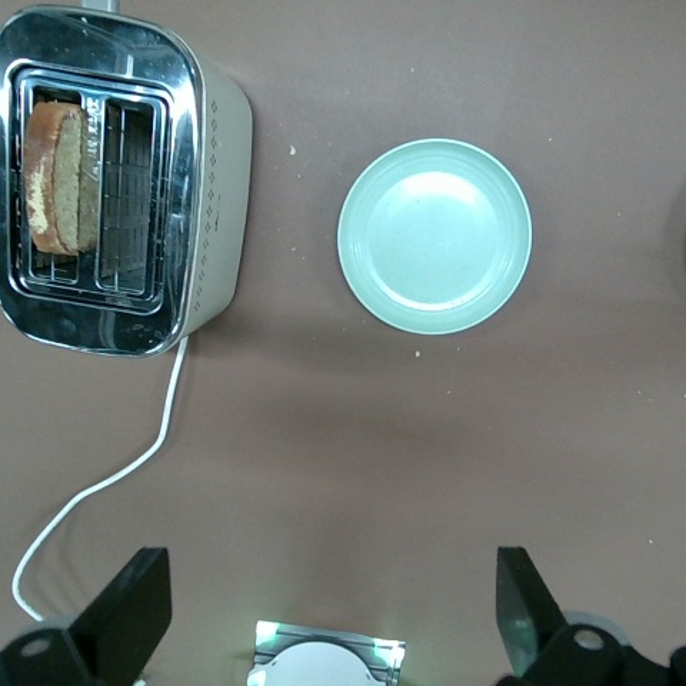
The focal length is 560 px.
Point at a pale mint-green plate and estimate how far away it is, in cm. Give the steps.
Location: (433, 232)
Edge pixels: (434, 139), (434, 333)
Span in the image = 333 - 139 = 194 px
Real span ≈ 19.9 cm
Distance = focal length × real span / span in the image = 560 × 19.9 / 194 = 57.4 cm
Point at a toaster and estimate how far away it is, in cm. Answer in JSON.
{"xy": [167, 120], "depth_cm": 39.5}
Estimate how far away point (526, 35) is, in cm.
54.1
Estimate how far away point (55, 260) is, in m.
0.420
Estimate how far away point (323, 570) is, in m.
0.702
